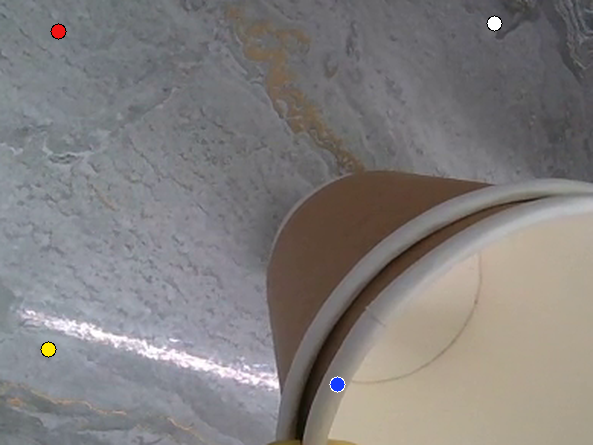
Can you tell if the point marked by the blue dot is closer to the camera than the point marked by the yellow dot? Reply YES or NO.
YES

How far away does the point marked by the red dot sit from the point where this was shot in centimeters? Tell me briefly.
Somewhere near 17.0 cm.

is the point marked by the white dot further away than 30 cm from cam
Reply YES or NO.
NO

